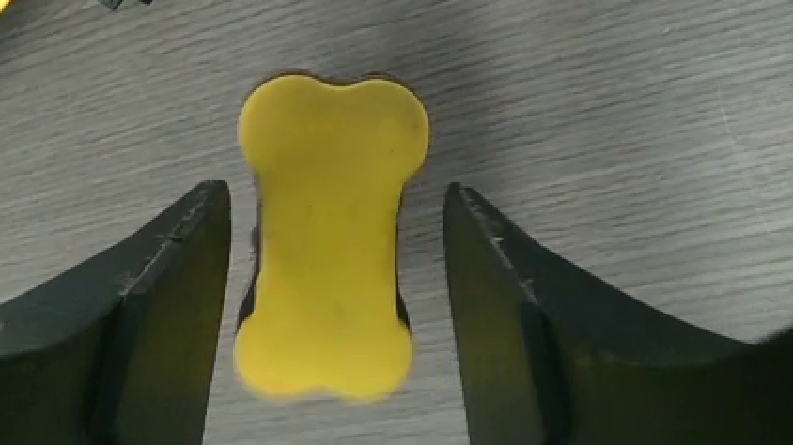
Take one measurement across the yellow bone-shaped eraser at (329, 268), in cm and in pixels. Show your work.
Actual size ≈ 6.1 cm
Edges: (327, 390), (334, 84)
Size in pixels = √((334 − 327)² + (390 − 84)²) = 306 px
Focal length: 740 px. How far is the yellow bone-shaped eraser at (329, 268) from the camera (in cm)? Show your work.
Distance from the camera = focal length × actual size ÷ size in pixels = 740 × 6.1 ÷ 306 = 14.8 cm
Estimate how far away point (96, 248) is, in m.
0.231
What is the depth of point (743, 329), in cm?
18.3
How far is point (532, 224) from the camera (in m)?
0.195
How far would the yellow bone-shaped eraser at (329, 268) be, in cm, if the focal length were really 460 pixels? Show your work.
Distance from the camera = focal length × actual size ÷ size in pixels = 460 × 6.1 ÷ 306 = 9.2 cm
